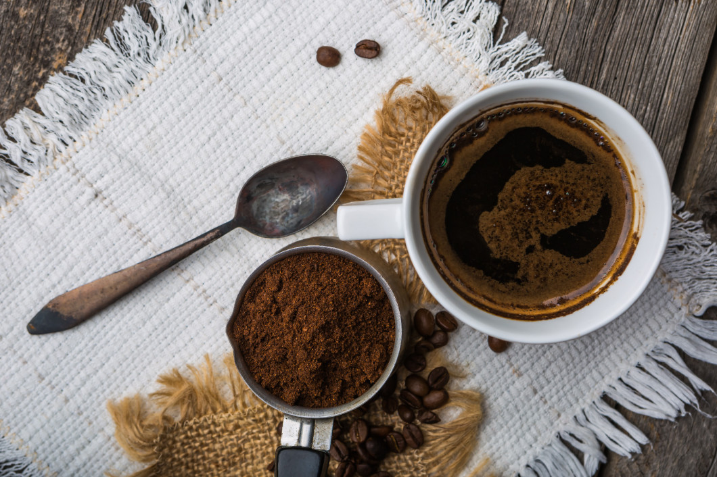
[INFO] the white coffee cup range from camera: 223 mm
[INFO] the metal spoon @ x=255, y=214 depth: 265 mm
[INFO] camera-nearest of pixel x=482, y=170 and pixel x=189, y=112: pixel x=482, y=170
